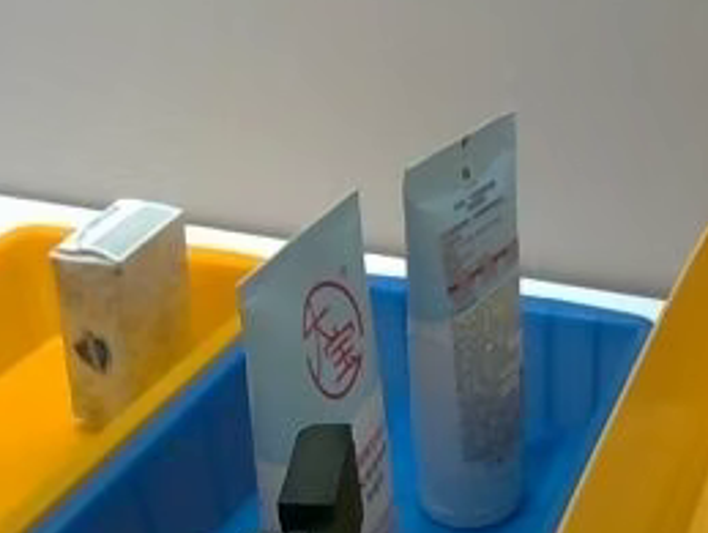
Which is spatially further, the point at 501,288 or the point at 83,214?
the point at 83,214

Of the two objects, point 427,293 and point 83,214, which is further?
point 83,214

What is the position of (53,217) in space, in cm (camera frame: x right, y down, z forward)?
(-20.3, -3.3, 79.1)

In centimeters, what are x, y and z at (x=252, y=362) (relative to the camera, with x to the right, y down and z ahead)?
(-2.7, 2.7, 31.1)

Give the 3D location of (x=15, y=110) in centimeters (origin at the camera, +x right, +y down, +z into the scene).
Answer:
(-22.4, -10.4, 78.2)

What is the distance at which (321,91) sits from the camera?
0.659m

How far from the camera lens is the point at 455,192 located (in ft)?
1.280

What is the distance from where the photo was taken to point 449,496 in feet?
1.455

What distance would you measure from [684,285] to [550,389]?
0.126m

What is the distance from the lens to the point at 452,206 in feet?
1.279

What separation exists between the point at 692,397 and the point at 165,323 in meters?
0.257

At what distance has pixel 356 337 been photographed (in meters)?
0.354

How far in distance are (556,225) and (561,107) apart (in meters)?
0.074

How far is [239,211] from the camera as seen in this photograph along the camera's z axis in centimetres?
74.0

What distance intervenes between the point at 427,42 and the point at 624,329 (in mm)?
218

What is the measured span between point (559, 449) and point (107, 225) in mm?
231

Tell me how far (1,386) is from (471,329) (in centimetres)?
29.3

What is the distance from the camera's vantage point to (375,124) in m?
0.653

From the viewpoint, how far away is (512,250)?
0.421 metres

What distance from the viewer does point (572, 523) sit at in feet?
0.928
